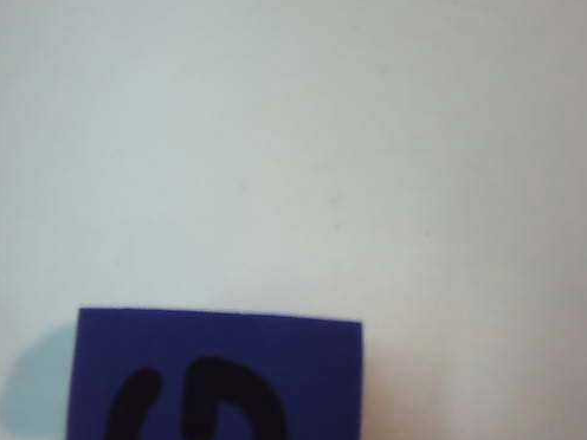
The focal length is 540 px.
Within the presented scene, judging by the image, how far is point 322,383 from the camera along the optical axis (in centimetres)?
8.7

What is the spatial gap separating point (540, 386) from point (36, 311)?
13.1 cm

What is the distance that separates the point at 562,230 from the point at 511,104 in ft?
0.122

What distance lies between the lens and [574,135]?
15.0 centimetres

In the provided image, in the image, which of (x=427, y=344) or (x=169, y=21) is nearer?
(x=427, y=344)

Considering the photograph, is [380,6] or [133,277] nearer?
[133,277]

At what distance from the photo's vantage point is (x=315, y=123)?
0.505 ft

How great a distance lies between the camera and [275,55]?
6.32 inches

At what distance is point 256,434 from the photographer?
0.085 meters

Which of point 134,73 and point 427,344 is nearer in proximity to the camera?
point 427,344

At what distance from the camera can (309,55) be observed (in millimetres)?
160

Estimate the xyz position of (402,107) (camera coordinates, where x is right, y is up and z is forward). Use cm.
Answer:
(3.1, 3.2, 15.4)

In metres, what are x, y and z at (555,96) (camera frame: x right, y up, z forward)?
(0.072, 0.034, 0.154)

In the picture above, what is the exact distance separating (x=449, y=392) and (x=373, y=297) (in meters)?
0.029

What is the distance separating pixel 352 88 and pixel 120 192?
7.2 centimetres

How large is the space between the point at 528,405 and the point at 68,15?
0.170 meters

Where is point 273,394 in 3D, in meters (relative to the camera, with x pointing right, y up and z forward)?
(-0.003, -0.029, 0.087)

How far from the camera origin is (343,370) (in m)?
0.088

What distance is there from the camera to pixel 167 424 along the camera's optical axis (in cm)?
8.6

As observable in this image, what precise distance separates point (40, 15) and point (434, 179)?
129 mm

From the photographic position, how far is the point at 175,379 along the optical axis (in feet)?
0.289
